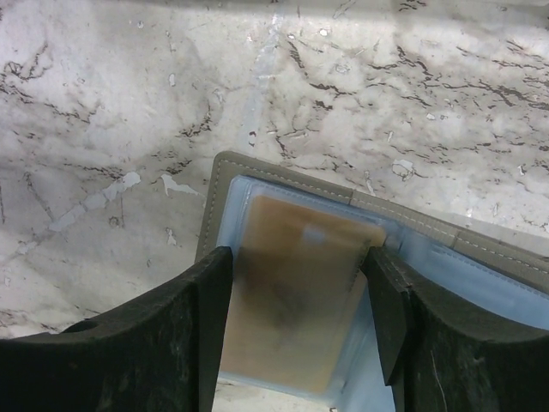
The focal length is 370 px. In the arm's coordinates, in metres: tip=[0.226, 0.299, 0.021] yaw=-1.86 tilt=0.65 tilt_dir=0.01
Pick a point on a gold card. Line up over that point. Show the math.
Gold card: at (299, 282)
Going straight down, the gripper lands at: (302, 253)
Offset right in the image ~ -0.001 m
Offset up in the image ~ -0.014 m
Image right, in the arm's axes = (cos(yaw), sin(yaw)) = (cos(-1.86), sin(-1.86)) = (-0.285, -0.958)
Image up, in the arm's axes = (-sin(yaw), cos(yaw)) = (0.958, -0.285)
Move = offset right * image right + offset up * image up = -0.001 * (-0.285, -0.958) + (-0.014) * (0.958, -0.285) = (-0.013, 0.005) m
New position = tip + move = (0.226, 0.299) + (-0.013, 0.005) = (0.213, 0.304) m
Distance to move = sqrt((-0.013)**2 + 0.005**2) = 0.014 m
Lined up before moving (within 0.02 m)? 0.014 < 0.02, so yes
